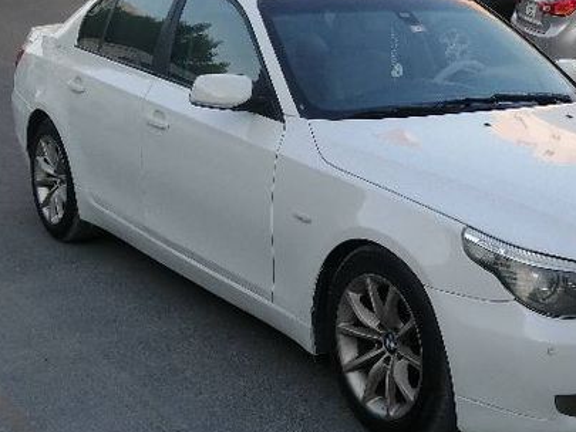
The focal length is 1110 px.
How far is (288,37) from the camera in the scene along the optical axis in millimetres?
4890

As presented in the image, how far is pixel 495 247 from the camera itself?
11.7ft

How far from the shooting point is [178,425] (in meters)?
4.35

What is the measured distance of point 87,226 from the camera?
6.51 metres

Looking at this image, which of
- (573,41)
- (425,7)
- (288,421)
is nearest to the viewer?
(288,421)

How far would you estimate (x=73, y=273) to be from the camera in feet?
20.3

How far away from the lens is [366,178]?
4.06 meters

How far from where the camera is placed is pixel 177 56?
216 inches

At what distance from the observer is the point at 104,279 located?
20.0ft

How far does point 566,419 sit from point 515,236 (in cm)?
62

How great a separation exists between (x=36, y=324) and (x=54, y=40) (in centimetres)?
206

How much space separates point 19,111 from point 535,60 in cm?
336

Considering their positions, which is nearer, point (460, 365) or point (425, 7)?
point (460, 365)

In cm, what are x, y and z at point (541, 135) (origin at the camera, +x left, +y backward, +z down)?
(-103, -445, -33)

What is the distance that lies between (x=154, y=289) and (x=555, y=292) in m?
2.86

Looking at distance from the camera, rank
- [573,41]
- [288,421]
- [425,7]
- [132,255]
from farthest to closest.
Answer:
[573,41] → [132,255] → [425,7] → [288,421]

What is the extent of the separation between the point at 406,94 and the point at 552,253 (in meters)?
1.44

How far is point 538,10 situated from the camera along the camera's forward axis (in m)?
11.7

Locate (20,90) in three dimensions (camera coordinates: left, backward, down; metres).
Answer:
(1.63, -7.09, -0.78)

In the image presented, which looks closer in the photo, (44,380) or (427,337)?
(427,337)

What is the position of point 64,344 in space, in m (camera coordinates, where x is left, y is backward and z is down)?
(1.00, -5.19, 0.58)

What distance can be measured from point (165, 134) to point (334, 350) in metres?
1.52

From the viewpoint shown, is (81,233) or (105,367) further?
(81,233)
